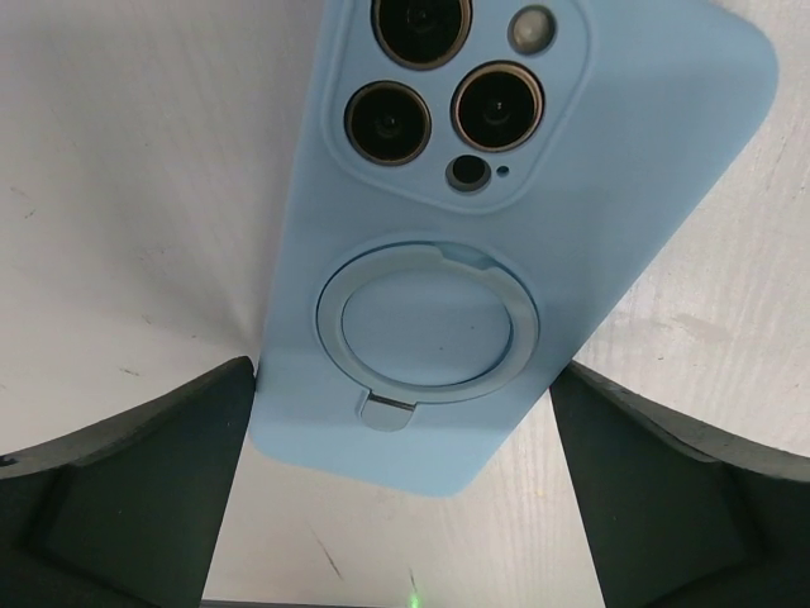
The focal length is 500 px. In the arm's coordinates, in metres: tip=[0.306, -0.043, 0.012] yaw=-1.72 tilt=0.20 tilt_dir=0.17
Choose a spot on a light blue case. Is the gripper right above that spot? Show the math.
Light blue case: pixel (428, 298)
Spot straight below the gripper: (402, 369)
Error right in the image ≈ 0.007 m
Error up in the image ≈ 0.034 m
Image right, in the arm's axes = (cos(yaw), sin(yaw)) = (cos(-1.72), sin(-1.72)) = (-0.149, -0.989)
Image up, in the arm's axes = (-sin(yaw), cos(yaw)) = (0.989, -0.149)
Move = error right × image right + error up × image up = 0.007 × (-0.149, -0.989) + 0.034 × (0.989, -0.149) = (0.033, -0.012) m
New position = tip + move = (0.306, -0.043) + (0.033, -0.012) = (0.339, -0.055) m
Length of the move = √(0.033² + (-0.012)²) = 0.035 m
Lined up (within 0.02 m)? 0.035 ≥ 0.02, so no
